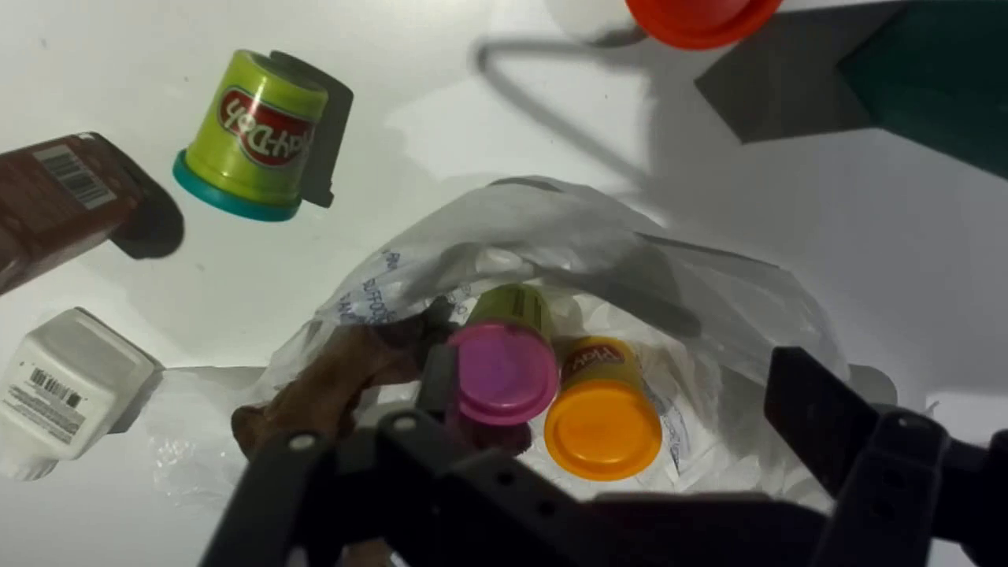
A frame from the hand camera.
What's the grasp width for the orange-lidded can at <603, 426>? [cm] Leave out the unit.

4.6

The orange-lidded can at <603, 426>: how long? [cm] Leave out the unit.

6.4

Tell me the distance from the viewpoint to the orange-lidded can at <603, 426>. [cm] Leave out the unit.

25.2

